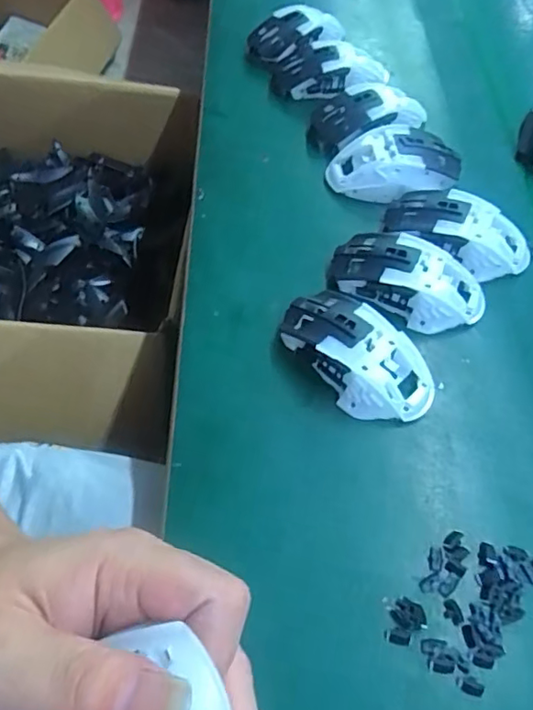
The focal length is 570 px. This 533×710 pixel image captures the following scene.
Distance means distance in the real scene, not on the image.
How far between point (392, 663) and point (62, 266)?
0.54 metres

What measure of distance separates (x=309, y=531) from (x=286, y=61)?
46.2 cm

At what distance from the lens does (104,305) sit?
0.65m

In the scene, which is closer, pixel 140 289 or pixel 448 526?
pixel 448 526

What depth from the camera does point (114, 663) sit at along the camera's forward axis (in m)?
0.17

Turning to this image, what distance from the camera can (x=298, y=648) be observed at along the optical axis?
0.32 m

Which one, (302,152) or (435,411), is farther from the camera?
(302,152)

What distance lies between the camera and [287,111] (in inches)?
22.16

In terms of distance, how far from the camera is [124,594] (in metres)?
0.19

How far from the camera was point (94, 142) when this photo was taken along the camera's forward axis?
76.6 cm

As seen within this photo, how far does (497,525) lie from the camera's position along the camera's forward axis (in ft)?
1.16

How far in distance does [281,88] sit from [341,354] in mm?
328

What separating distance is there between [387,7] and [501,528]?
0.61 meters

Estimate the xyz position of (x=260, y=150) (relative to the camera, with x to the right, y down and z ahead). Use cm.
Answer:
(-0.6, -19.6, 53.4)

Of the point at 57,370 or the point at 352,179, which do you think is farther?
the point at 57,370

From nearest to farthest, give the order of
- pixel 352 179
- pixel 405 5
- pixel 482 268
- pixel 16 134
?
pixel 482 268 < pixel 352 179 < pixel 405 5 < pixel 16 134

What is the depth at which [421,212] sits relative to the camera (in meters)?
0.46

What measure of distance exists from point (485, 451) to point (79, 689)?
29.9cm

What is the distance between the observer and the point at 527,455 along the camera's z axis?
0.39 meters

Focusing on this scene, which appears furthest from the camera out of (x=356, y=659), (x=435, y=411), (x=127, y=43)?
(x=127, y=43)

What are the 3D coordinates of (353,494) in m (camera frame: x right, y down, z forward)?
(0.055, 0.087, 0.361)

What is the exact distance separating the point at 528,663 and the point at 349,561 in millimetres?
107

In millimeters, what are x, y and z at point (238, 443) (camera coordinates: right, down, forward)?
(-19, 57, 379)
